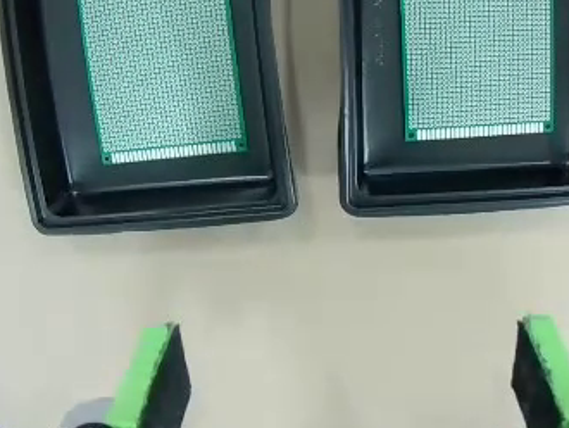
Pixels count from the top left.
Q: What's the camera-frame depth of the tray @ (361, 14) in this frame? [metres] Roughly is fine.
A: 0.28 metres from the camera.
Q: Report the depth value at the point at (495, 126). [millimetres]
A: Close to 305 millimetres.
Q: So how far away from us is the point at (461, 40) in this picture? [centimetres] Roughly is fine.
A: The camera is 29 centimetres from the point at (461, 40).
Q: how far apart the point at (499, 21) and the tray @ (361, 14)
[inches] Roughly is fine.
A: Around 3 inches.
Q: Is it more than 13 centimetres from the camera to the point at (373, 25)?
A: yes
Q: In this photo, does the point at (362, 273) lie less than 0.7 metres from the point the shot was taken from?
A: yes
